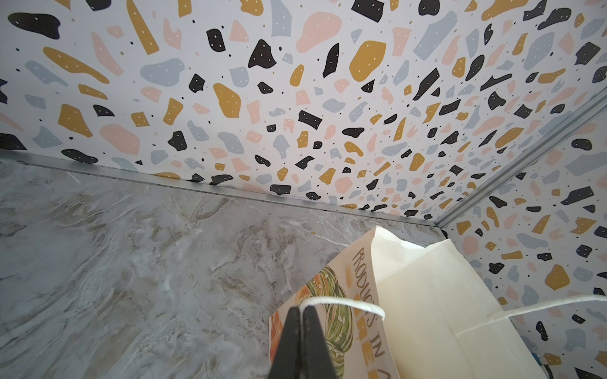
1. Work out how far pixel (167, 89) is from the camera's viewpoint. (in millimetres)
It's 348 mm away.
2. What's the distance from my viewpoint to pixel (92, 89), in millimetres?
Around 327 mm.
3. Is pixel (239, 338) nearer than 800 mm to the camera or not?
Yes
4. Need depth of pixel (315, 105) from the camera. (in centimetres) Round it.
Estimated at 42 cm.
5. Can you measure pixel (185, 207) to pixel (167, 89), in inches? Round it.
Straight line: 8 in.
